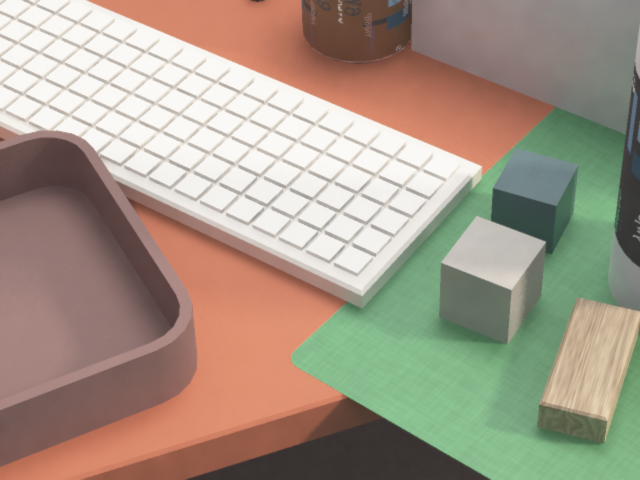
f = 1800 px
**Question:** From this vantage point, how far off is the keyboard at pixel (228, 145)?
**Answer:** I'd say 1.089 metres.

**Question:** Depth estimate for the cube at pixel (535, 196), please.
**Answer:** Around 1.018 metres.

**Question:** Depth to the block at pixel (589, 370), please.
**Answer:** Somewhere near 0.946 metres.

**Question:** Report the depth value at point (10, 432).
**Answer:** Looks like 0.921 metres.

**Question:** For the log: distance between the block at pixel (589, 370) and the keyboard at pixel (228, 145)?
**Answer:** Around 0.274 metres.

**Question:** Which is nearest the camera out of point (417, 441) and point (298, 258)?
**Answer:** It's point (298, 258).

